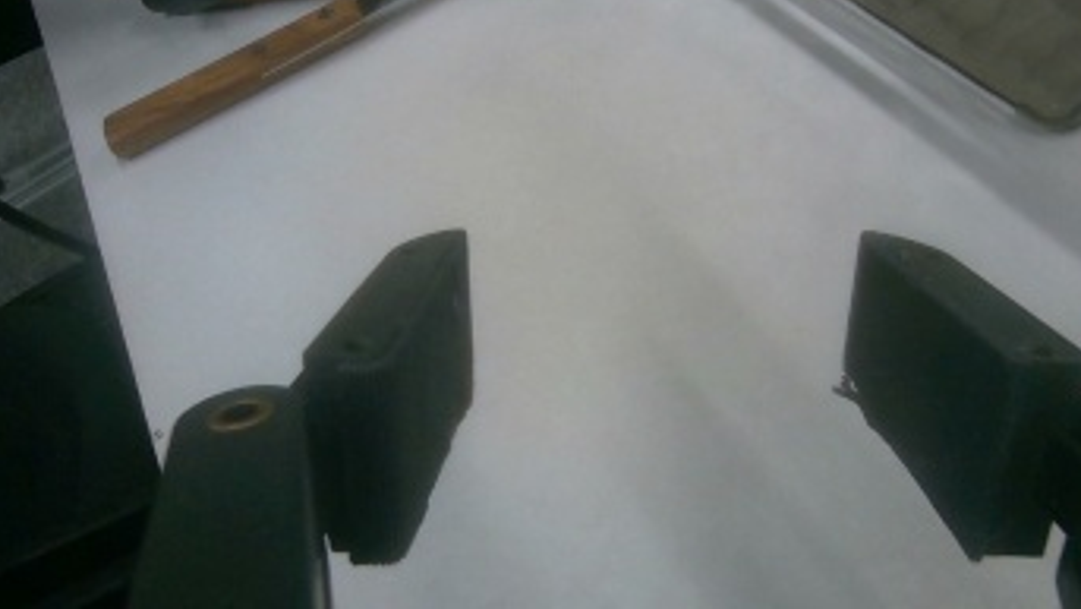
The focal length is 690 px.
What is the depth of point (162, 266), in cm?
21.4
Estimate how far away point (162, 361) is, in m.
0.197
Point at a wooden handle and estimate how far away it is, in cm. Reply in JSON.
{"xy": [263, 64], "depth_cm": 23.8}
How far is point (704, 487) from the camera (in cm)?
15.6
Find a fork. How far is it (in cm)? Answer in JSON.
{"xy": [159, 115], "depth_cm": 23.5}
